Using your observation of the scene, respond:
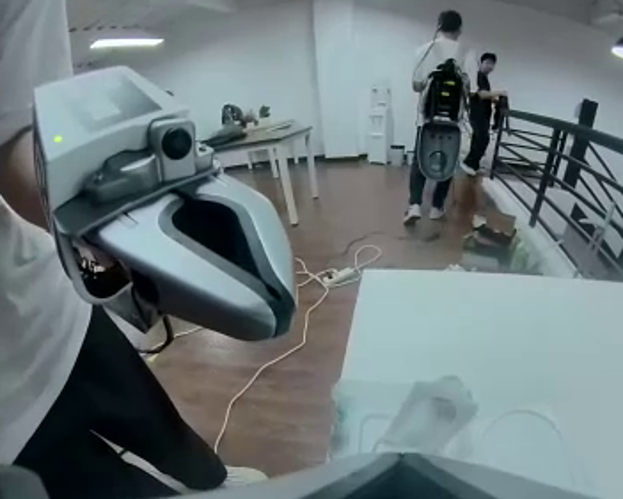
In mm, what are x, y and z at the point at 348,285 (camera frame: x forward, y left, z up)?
(1680, -227, -218)

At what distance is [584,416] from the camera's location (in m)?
0.131

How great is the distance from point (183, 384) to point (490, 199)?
326.1cm

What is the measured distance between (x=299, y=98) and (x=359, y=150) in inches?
49.11

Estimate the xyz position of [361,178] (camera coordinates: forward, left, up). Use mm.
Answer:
(3596, -618, 950)

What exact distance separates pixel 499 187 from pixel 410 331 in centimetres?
315.5

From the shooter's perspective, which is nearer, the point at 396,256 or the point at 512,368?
the point at 512,368

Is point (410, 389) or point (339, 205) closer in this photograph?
point (410, 389)

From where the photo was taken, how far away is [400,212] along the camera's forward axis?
2.534m

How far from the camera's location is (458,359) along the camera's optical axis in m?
0.234

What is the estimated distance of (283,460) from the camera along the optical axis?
2.845ft

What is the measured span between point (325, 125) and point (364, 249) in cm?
302.5

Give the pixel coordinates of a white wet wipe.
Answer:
[428,405]

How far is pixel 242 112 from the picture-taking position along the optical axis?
13.531 ft

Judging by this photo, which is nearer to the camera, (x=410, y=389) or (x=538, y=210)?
(x=410, y=389)

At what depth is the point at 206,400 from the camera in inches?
46.71

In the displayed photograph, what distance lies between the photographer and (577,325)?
22.0cm

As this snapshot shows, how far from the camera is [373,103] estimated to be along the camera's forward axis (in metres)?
3.917

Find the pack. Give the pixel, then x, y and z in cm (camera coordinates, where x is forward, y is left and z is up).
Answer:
(544, 439), at (13.3, -19.3, -16.0)
